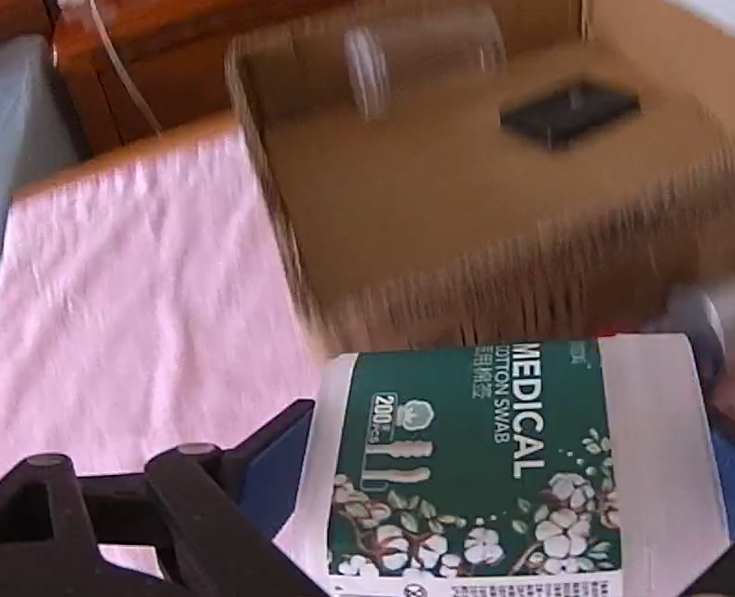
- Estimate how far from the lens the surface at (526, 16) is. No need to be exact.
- About 43 cm.
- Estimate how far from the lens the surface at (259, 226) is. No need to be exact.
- About 38 cm.
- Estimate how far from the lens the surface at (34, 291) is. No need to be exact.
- About 37 cm.
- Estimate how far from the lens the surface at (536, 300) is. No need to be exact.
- About 24 cm.
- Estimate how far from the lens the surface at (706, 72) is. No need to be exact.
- About 34 cm.
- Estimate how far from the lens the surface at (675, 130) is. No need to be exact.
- About 35 cm.
